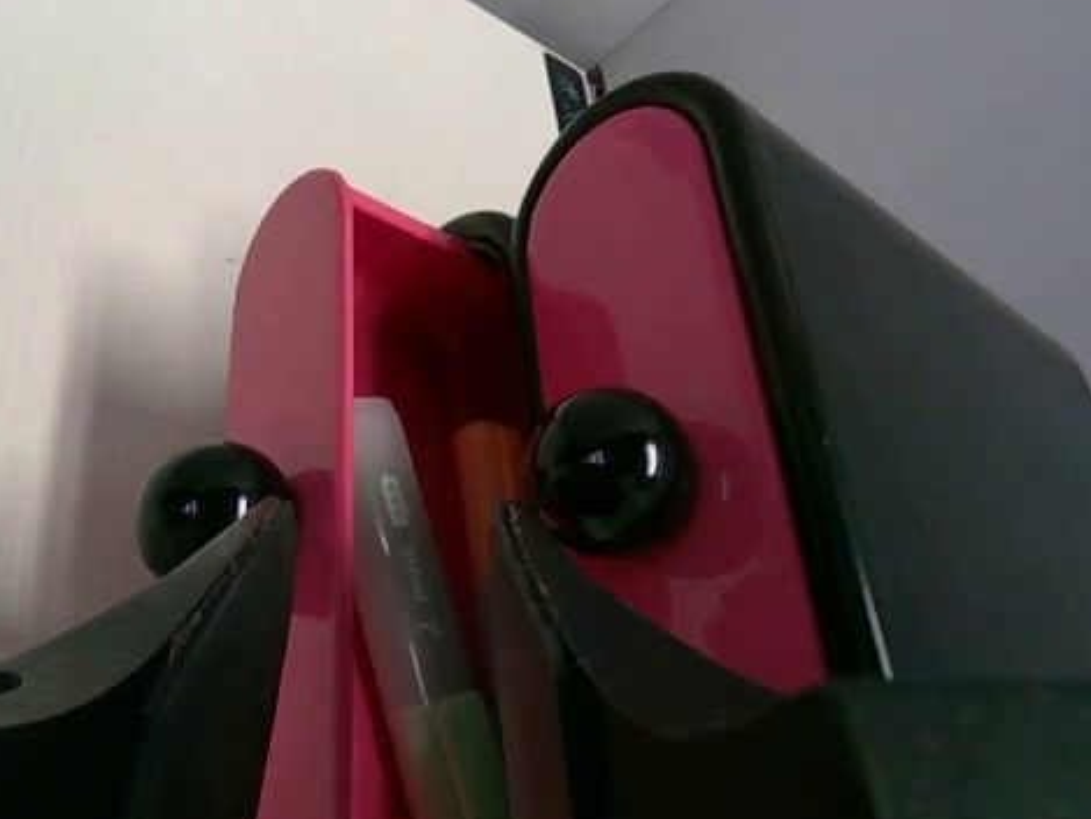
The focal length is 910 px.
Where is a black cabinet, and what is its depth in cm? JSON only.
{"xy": [917, 385], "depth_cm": 18.4}
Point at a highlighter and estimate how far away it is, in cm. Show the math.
Position in the image: (424, 664)
Edge pixels: (375, 672), (463, 649)
Apparent span = √((463 − 375)² + (672 − 649)²) = 91 px
Physical span ≈ 1.9 cm
Depth = focal length × physical span ÷ apparent span = 910 × 1.9 ÷ 91 = 19.0 cm
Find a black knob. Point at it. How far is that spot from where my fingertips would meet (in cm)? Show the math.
Where the fingertips would meet: pixel (390, 522), depth ≈ 14.9 cm
Black knob: pixel (610, 466), depth ≈ 15.7 cm
Ahead = object depth − fingertip depth = 15.7 − 14.9 = 0.8 cm
Right of the fingertips ≈ 3.8 cm
Down from the fingertips ≈ -0.9 cm
Distance = √(ahead² + right² + down²) = √(0.8² + 3.8² + (-0.9)²) = 4.0 cm
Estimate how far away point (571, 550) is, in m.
0.170
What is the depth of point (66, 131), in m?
0.304
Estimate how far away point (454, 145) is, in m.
0.451
